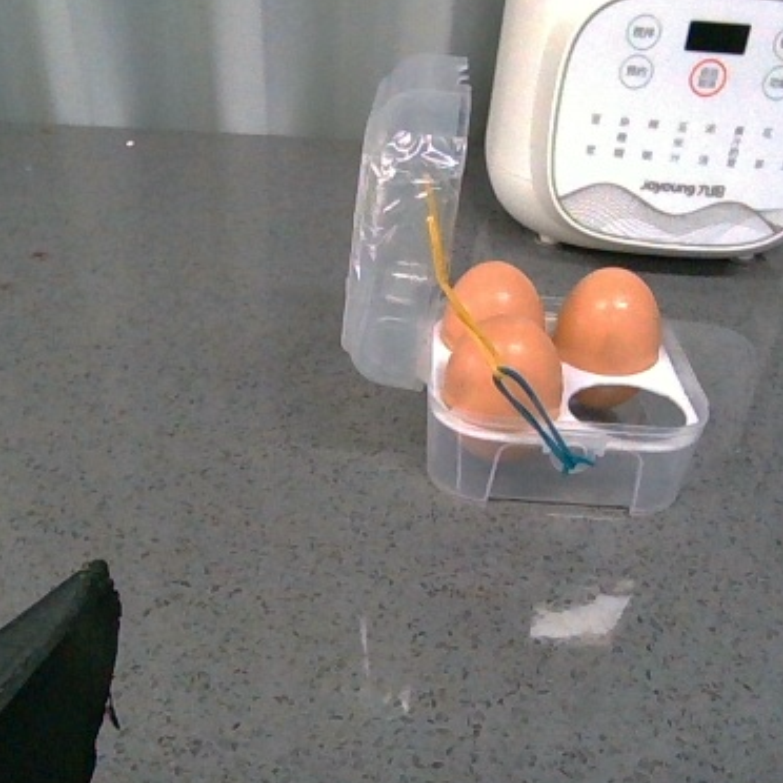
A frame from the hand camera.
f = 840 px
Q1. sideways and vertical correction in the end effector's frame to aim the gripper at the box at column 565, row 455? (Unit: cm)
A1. Right: 5.2 centimetres, then down: 8.3 centimetres.

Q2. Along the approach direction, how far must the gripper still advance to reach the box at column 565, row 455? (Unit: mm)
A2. About 161 millimetres.

